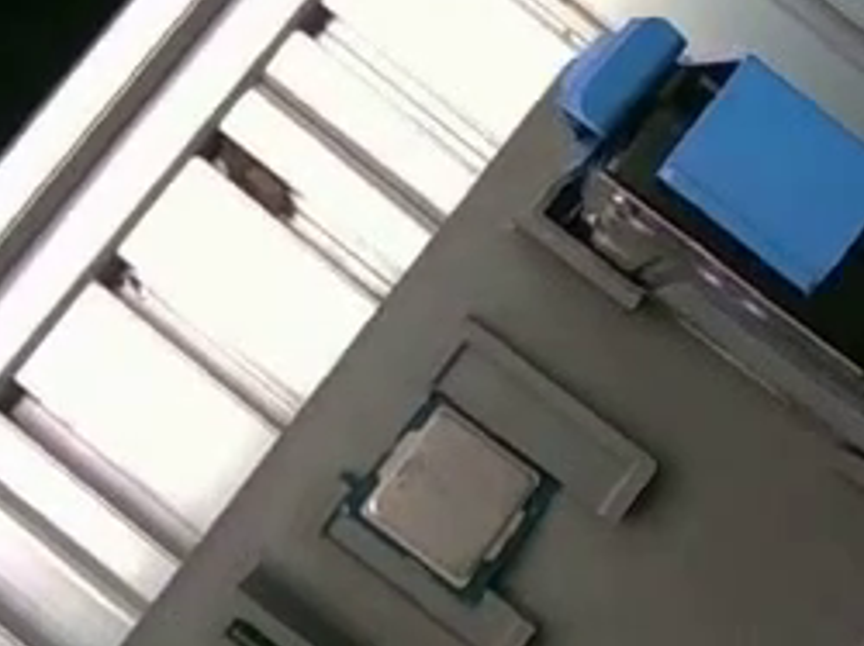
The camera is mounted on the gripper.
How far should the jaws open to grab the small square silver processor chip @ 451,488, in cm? 3.4cm
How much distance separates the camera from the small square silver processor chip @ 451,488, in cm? 31.9cm
